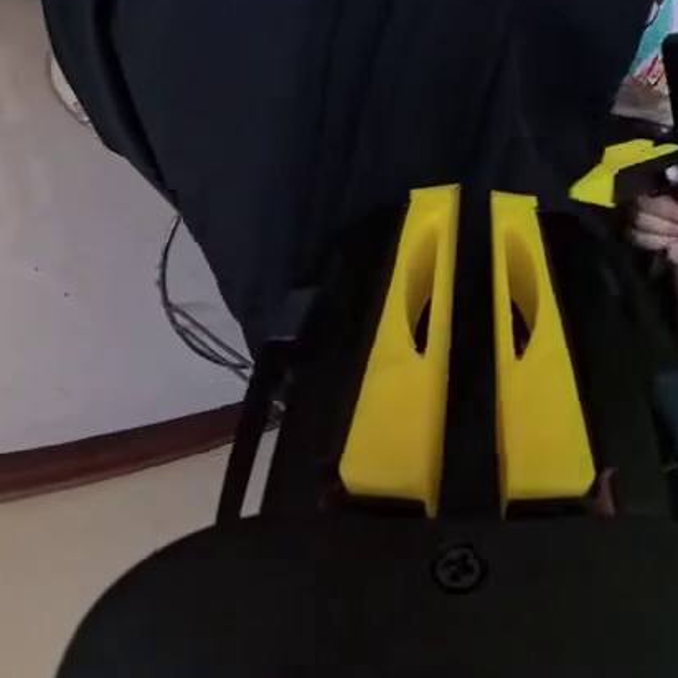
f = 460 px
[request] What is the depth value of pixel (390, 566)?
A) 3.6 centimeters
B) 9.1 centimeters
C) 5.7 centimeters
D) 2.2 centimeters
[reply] C
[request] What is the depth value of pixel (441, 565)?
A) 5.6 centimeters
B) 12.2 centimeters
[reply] A
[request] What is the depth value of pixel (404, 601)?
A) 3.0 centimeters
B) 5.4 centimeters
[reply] B
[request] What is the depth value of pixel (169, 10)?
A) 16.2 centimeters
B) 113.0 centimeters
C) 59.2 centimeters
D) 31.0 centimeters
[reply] A
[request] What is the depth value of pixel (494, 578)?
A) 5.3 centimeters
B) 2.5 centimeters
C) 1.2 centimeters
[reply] A
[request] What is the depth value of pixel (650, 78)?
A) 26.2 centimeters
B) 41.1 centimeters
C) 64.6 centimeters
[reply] B
